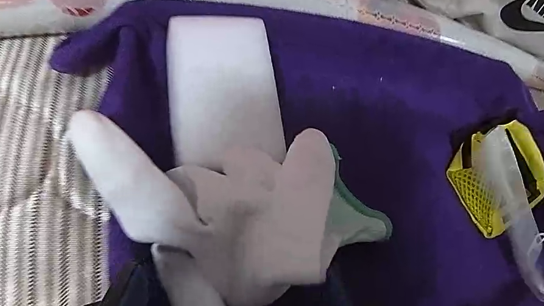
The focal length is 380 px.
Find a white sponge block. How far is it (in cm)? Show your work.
Pixel: (222, 85)
Edges: (168, 96), (275, 82)
Apparent size = √((275 - 168)² + (96 - 82)²) = 108 px
Real size ≈ 5.1 cm
Depth = focal length · real size / apparent size = 380 · 5.1 / 108 = 17.9 cm
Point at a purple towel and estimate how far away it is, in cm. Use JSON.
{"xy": [393, 130], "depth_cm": 23.7}
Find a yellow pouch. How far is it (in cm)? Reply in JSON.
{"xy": [480, 190], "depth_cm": 21.2}
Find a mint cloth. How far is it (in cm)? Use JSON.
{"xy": [357, 220], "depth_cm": 17.8}
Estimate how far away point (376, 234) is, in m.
0.19
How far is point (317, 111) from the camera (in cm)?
22.6
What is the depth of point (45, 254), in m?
0.16
